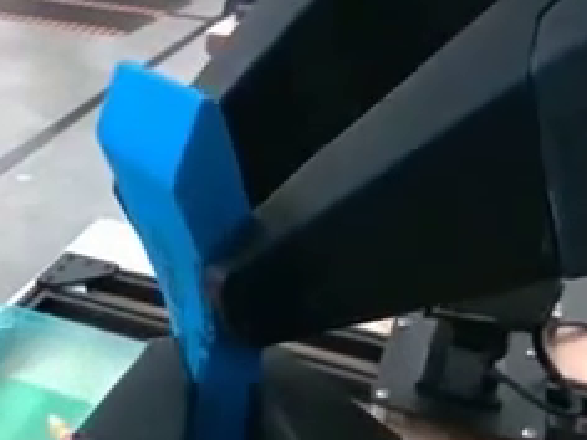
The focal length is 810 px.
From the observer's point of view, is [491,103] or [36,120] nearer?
[491,103]

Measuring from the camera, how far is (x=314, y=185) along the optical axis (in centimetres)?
8.3

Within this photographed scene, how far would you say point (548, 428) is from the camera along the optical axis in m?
0.647

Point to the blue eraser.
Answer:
(207,438)

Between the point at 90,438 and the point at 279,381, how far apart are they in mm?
26

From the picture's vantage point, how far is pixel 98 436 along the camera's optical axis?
0.242ft

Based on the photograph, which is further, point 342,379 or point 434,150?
point 342,379

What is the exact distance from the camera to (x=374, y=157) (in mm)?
81

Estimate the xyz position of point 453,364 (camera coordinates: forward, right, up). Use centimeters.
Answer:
(65.3, 12.0, -11.2)

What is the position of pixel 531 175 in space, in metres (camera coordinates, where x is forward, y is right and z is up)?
(0.082, 0.022, 0.004)

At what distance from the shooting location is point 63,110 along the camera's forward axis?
3730 mm

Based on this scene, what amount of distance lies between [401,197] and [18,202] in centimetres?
298.7

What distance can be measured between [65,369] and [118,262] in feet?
0.582

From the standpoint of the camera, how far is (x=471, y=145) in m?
0.080

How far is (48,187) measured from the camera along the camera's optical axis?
3.008 metres

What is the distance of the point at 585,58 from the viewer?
7.7 cm

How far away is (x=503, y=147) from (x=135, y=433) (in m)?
0.044

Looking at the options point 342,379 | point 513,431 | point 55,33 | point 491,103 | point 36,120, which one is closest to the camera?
point 491,103
